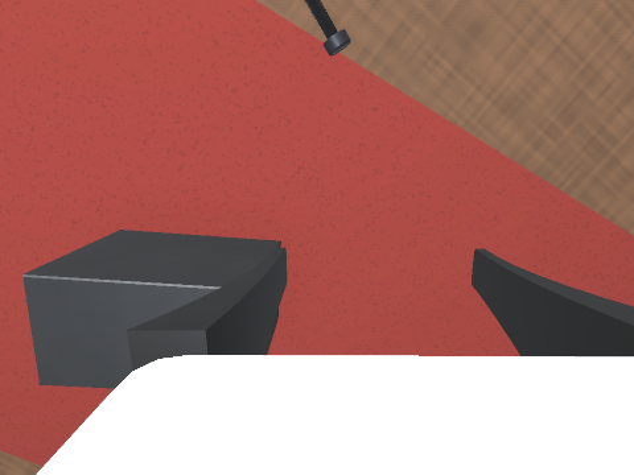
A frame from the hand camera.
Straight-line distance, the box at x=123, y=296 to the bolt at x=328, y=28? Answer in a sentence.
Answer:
A string stretched from the box at x=123, y=296 to the bolt at x=328, y=28 would measure 17.6 centimetres.
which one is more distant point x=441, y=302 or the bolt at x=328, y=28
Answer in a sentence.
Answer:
Between point x=441, y=302 and the bolt at x=328, y=28, the more distant from the lens is point x=441, y=302.
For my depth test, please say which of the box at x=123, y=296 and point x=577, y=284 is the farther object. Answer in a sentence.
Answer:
When the box at x=123, y=296 and point x=577, y=284 are compared by camera distance, the farther is point x=577, y=284.
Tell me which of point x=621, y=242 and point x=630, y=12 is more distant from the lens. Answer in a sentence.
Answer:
When point x=621, y=242 and point x=630, y=12 are compared by camera distance, the farther is point x=621, y=242.
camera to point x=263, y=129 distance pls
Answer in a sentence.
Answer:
The z-distance from the camera to point x=263, y=129 is 24.3 centimetres.
